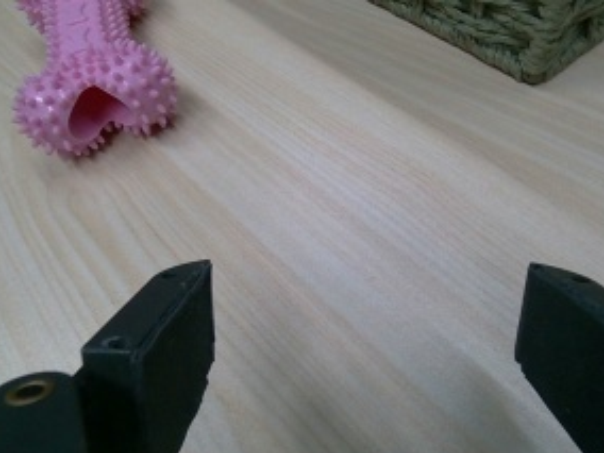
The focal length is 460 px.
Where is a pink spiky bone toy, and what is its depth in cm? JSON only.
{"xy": [103, 90], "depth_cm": 16.2}
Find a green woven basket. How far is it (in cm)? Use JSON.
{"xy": [528, 37], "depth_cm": 15.9}
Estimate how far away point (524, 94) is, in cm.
16.7
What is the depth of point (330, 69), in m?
0.19
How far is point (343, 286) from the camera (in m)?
0.14
